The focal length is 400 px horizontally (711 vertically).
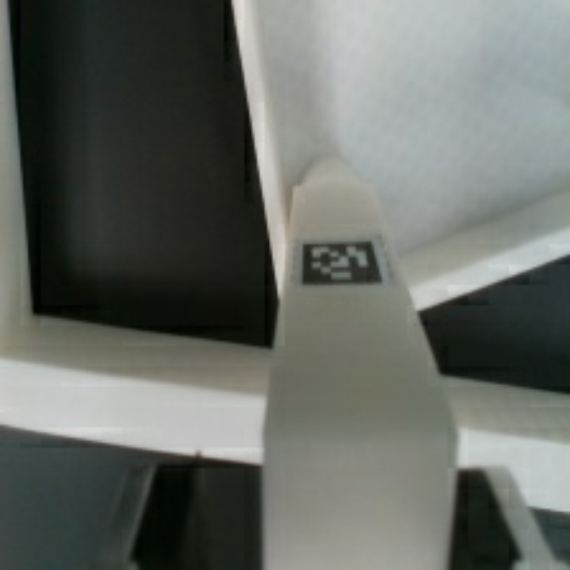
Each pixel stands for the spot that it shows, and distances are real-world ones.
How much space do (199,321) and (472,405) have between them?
0.138m

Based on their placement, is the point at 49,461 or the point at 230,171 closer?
the point at 230,171

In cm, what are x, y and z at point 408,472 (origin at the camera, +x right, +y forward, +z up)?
(2.1, 7.2, -1.9)

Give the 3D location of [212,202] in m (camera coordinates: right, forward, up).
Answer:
(-0.038, 0.198, 0.022)

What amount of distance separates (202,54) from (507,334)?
169 mm

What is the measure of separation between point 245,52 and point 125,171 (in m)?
0.071

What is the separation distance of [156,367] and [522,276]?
0.180 meters

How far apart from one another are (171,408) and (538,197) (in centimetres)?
18.1

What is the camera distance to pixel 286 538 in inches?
2.97

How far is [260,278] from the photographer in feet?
0.672

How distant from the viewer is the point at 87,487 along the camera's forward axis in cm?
23.0

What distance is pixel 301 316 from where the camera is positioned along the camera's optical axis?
0.095m

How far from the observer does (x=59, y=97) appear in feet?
0.629

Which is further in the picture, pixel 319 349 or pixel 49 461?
pixel 49 461

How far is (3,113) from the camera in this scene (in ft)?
0.593

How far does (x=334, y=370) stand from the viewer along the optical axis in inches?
3.18

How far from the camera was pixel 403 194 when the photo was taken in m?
0.193

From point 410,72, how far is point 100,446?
0.643 feet

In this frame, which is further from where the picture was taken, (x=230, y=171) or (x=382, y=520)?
(x=230, y=171)

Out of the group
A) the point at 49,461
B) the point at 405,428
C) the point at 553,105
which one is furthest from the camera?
the point at 49,461

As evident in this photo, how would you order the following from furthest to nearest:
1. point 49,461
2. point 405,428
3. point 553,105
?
1. point 49,461
2. point 553,105
3. point 405,428

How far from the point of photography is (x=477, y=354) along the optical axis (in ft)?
0.679

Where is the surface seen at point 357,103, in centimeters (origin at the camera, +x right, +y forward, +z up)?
(3.2, 18.6, 4.6)
